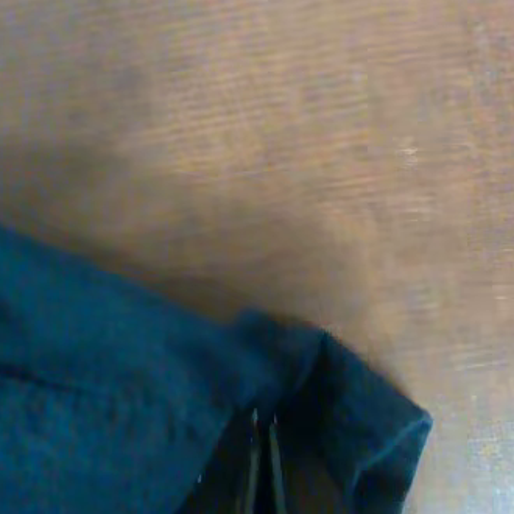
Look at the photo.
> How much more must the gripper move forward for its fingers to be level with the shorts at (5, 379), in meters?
0.018 meters.
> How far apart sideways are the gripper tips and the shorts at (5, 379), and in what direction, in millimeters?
58 millimeters left.
